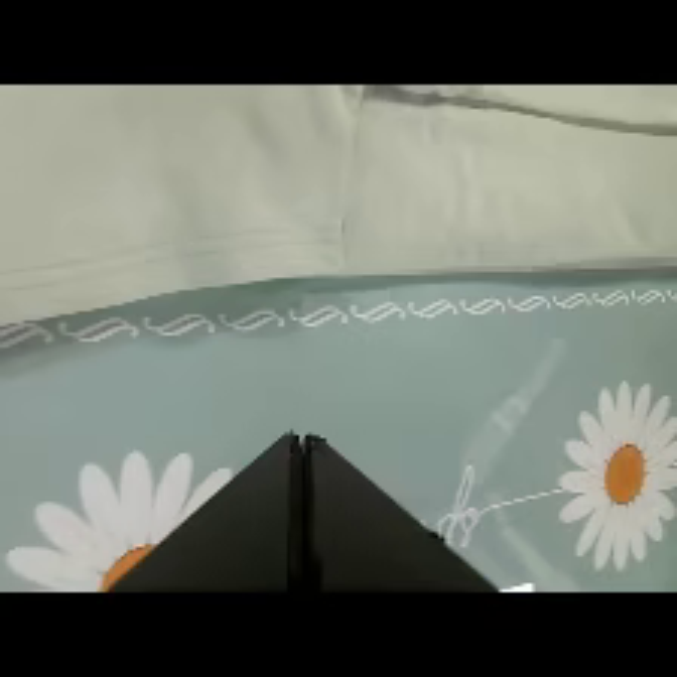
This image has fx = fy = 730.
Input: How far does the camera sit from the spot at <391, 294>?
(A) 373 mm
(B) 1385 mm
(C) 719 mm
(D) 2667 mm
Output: A
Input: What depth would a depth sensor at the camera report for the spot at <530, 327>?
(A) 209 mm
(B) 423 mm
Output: B
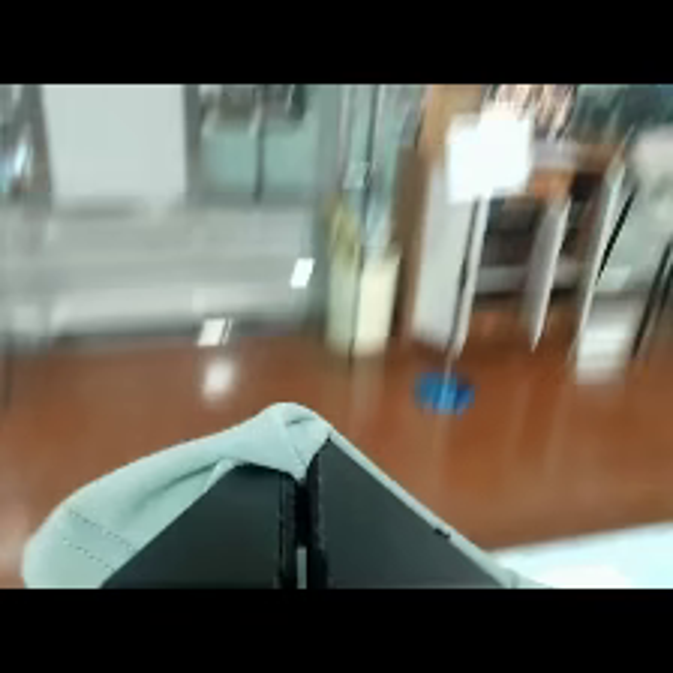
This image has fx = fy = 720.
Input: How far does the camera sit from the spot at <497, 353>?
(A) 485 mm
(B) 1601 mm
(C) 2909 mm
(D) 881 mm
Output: B
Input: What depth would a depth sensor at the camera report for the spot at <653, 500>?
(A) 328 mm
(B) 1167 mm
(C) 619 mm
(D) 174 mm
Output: B
